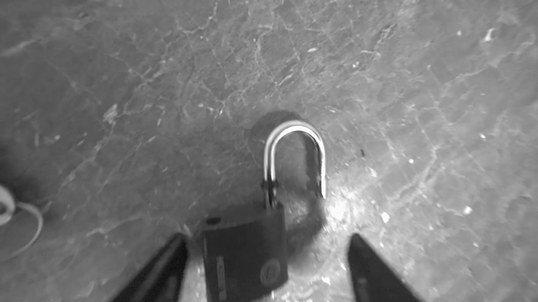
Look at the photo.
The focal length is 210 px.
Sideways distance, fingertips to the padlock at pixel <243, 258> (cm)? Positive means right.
-0.8
